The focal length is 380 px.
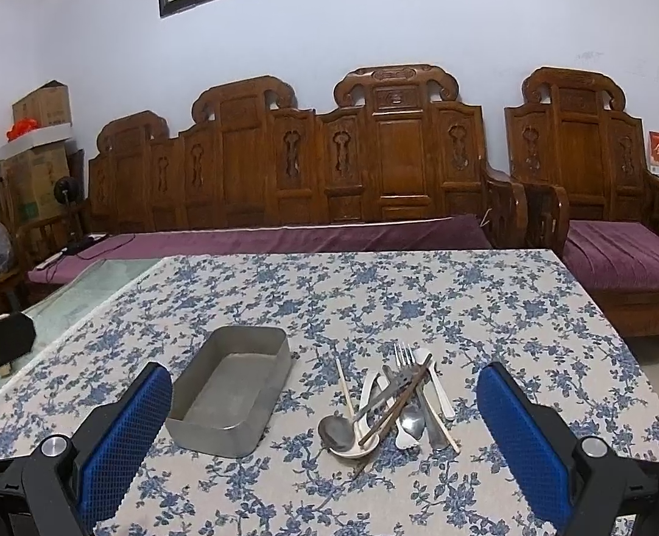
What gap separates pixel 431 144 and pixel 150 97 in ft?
4.730

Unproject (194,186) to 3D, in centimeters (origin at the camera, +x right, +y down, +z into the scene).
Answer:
(-65.0, -39.0, 170.2)

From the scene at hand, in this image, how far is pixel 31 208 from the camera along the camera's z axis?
5.159 feet

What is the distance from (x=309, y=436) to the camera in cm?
41.7

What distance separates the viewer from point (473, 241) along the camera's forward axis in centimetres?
120.8

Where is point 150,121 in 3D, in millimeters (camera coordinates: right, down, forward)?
(-935, -767, 1699)

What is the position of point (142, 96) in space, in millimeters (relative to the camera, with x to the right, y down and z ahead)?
(-1000, -921, 1684)

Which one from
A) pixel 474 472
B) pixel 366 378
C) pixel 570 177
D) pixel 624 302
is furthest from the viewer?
pixel 570 177

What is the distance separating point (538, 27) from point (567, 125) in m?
0.449

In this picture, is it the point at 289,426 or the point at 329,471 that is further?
the point at 289,426

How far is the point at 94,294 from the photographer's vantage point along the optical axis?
0.860 meters

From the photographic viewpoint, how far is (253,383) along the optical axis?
1.686 feet

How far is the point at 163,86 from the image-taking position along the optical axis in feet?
5.382

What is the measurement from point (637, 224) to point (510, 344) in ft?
4.116

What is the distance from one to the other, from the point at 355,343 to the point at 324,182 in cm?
108.5

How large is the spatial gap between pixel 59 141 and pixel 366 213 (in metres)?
1.834

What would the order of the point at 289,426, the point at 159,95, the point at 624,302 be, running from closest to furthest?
the point at 289,426, the point at 624,302, the point at 159,95

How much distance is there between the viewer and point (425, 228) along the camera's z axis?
136.0 centimetres

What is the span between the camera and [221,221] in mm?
1693

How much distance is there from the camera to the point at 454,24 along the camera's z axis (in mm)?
1268

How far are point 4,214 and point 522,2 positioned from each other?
9.282 feet

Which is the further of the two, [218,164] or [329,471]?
[218,164]

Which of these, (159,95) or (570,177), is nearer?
(570,177)
